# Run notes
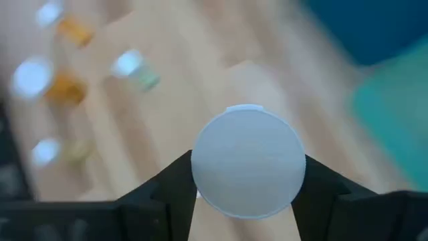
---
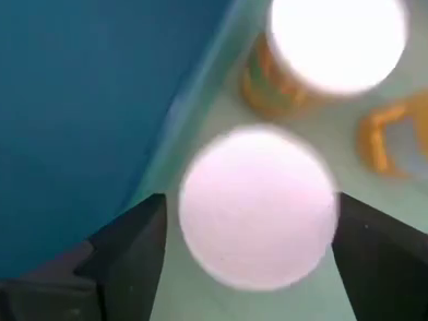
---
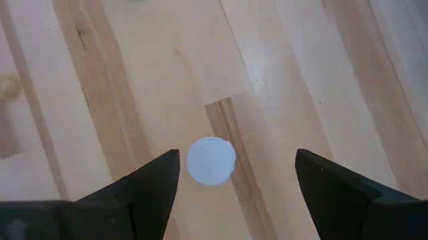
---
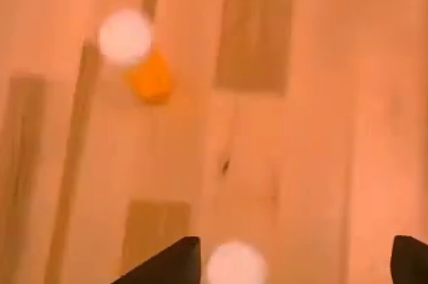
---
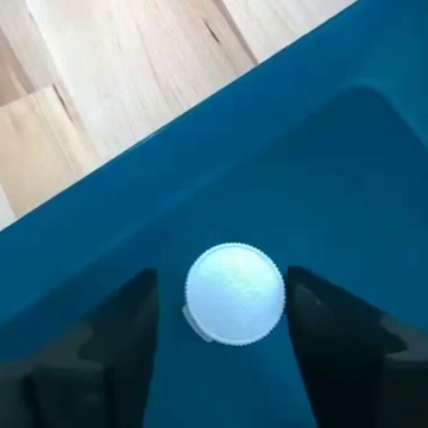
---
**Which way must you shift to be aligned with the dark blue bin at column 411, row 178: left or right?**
Hmm, right.

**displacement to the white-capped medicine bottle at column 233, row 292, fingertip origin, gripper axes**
That's 0.004 m right, 0.001 m down and 0.005 m back.

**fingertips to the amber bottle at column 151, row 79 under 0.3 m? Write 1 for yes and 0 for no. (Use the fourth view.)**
1

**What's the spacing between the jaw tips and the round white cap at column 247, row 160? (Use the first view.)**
That's about 0.027 m.

